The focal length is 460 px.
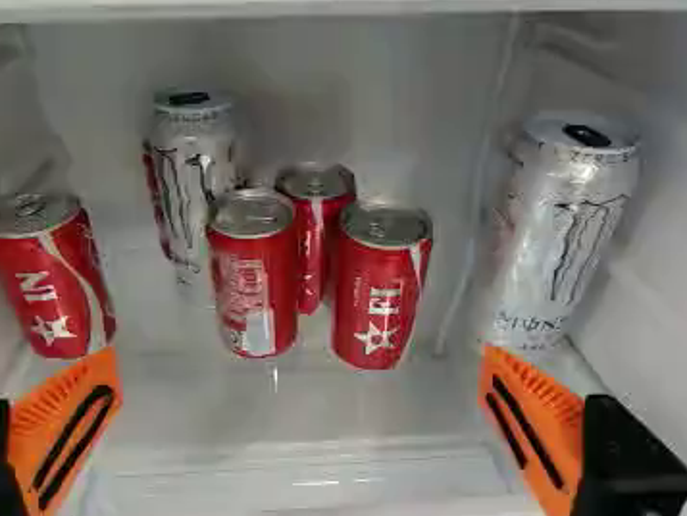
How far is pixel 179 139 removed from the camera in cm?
26.5

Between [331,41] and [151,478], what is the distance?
1.372ft

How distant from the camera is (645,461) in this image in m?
0.121

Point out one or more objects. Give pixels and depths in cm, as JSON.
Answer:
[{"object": "bigger silver can", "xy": [559, 239], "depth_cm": 25.7}, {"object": "lone red can", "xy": [56, 287], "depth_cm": 26.1}]

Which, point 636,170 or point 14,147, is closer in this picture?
point 636,170

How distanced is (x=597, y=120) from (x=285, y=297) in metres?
0.204

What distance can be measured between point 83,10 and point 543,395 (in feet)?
0.540

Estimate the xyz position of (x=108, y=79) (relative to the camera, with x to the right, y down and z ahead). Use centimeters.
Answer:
(-18.2, -13.8, 33.9)

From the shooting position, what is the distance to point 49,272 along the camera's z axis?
0.833 ft

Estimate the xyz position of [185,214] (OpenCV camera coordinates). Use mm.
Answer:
(-104, -29, 295)

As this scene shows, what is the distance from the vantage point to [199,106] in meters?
0.266

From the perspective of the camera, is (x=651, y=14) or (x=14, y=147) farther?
(x=14, y=147)

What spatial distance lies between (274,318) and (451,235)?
0.235 meters

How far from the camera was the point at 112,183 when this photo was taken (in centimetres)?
38.5

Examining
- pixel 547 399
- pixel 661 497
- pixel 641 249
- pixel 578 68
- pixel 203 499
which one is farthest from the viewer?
pixel 203 499

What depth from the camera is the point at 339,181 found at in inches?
12.36

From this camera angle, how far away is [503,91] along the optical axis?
1.277 feet

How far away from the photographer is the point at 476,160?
1.397 ft
